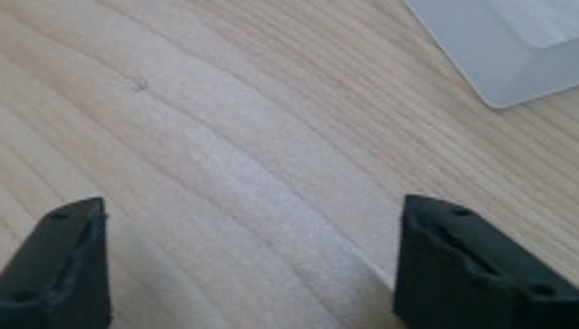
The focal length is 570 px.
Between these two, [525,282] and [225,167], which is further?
[225,167]

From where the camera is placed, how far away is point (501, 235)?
0.082 m

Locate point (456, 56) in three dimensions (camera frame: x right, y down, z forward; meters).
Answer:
(0.039, -0.025, 0.145)

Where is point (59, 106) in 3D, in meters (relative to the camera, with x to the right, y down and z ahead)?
(-0.053, -0.013, 0.127)

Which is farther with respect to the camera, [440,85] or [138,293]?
[440,85]

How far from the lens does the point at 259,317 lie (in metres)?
0.105

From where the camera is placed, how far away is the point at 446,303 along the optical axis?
0.262 feet

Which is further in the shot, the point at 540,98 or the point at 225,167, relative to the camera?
the point at 540,98

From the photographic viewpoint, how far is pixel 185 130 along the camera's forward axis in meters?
0.127

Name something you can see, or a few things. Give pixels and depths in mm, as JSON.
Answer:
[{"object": "box", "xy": [569, 1], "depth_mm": 165}]

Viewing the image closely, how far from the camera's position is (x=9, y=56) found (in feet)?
0.438

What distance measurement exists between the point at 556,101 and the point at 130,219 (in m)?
0.102

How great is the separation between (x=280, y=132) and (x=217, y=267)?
35 millimetres

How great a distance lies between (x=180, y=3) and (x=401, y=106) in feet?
0.205

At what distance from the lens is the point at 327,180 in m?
0.124

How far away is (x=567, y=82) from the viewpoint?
14.5 centimetres

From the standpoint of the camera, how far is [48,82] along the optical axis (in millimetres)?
130
